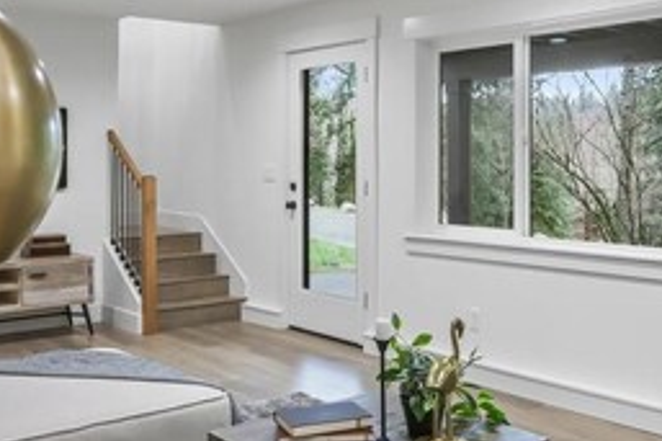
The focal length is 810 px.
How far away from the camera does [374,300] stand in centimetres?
529

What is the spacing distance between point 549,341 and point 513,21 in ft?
5.49

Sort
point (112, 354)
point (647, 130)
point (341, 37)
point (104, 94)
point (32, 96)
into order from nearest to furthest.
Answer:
point (32, 96), point (112, 354), point (647, 130), point (341, 37), point (104, 94)

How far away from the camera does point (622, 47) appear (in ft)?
13.2

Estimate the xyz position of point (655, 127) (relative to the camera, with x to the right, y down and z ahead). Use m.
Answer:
(1.59, -0.46, 3.93)

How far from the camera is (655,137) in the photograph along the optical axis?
3.93 meters

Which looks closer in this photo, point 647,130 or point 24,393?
point 24,393

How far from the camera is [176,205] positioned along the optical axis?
7.19 metres

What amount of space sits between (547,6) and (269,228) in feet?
9.28

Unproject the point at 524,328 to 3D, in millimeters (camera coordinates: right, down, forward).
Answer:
(1025, 563, 4356)

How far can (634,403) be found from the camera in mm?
3831

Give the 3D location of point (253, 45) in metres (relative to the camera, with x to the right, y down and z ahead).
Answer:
(-0.59, -1.34, 6.13)

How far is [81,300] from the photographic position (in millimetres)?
5796

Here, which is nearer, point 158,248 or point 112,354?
point 112,354

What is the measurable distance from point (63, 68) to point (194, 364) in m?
2.50

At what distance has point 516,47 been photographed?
444cm

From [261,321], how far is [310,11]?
2.31 metres

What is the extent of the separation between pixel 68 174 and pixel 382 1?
8.98ft

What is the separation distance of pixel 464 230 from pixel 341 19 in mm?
1645

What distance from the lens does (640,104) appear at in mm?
3986

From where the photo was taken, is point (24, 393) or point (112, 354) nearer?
point (24, 393)

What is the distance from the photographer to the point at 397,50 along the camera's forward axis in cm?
492

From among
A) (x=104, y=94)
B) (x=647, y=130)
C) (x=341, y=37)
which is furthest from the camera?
(x=104, y=94)
